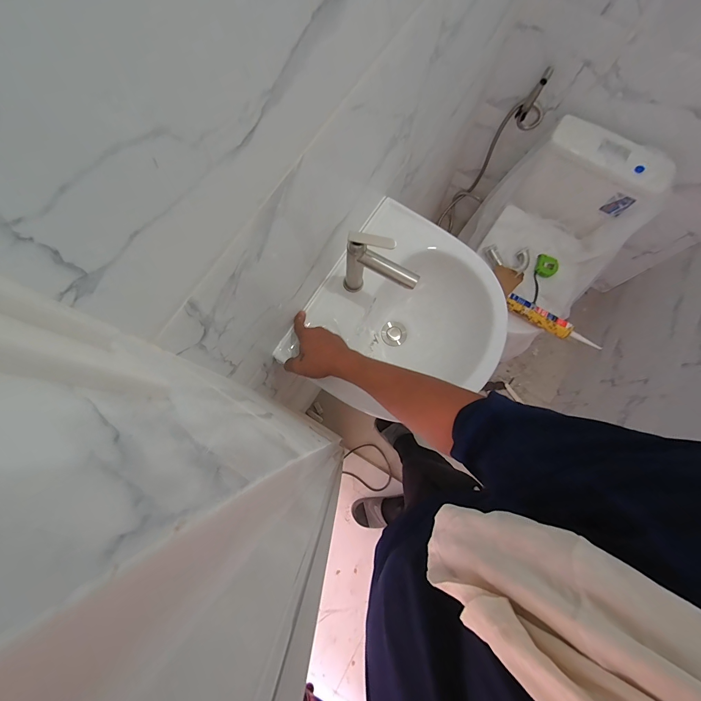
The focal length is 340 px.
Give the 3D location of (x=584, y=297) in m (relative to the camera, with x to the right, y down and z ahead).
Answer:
(1.042, -0.235, 1.499)

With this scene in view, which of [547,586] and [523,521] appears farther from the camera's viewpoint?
[523,521]

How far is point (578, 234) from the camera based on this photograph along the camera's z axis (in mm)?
1074

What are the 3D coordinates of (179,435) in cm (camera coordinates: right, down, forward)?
(-5.8, 2.9, 11.5)

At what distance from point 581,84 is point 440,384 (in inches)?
40.70

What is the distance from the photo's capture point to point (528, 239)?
1.088 metres

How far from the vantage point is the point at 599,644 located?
0.160 meters

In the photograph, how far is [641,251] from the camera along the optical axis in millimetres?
1231

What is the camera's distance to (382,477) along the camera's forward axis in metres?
1.315

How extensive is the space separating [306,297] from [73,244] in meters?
0.440

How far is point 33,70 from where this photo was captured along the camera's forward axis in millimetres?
146

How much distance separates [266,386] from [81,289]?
486 millimetres

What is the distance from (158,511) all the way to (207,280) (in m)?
0.306

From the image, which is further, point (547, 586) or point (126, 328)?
point (126, 328)

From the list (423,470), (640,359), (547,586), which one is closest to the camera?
(547,586)

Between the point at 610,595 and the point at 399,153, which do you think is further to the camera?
the point at 399,153

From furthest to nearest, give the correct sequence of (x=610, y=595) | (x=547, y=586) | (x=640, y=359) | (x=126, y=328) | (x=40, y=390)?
(x=640, y=359), (x=126, y=328), (x=547, y=586), (x=610, y=595), (x=40, y=390)

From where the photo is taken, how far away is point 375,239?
502 millimetres

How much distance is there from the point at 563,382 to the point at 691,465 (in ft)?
4.313

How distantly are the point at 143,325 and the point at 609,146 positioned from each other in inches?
47.08

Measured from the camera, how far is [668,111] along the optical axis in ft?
2.948

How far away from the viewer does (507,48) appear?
0.916 m

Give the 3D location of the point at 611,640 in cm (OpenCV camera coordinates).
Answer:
(12.1, 13.5, 15.7)
